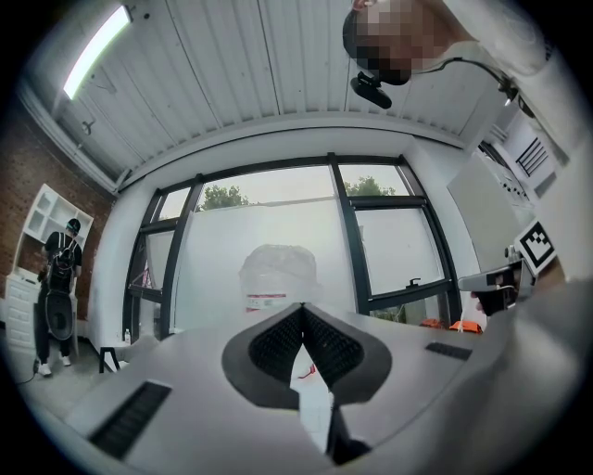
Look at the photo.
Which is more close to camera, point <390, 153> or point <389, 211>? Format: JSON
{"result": "point <389, 211>"}
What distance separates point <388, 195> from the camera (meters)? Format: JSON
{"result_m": 1.25}
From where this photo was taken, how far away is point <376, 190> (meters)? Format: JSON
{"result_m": 1.28}
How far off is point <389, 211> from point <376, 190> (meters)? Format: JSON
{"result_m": 0.30}
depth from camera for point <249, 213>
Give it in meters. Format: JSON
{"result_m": 1.25}
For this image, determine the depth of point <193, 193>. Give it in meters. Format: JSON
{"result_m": 1.36}
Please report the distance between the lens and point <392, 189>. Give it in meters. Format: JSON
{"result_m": 1.28}
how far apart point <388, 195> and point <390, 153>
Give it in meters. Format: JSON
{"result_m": 0.60}
